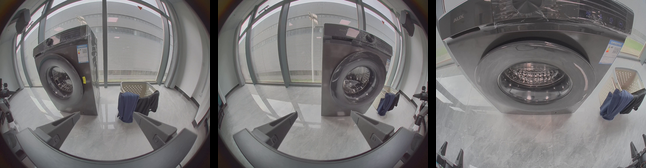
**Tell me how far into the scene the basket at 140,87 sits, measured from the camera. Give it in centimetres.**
66.6 cm

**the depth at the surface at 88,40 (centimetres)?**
27.6 cm

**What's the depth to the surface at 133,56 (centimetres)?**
103.0 cm

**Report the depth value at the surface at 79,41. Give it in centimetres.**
26.3 cm

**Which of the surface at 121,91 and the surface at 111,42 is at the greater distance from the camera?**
the surface at 111,42

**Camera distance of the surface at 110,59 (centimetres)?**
106.4 cm

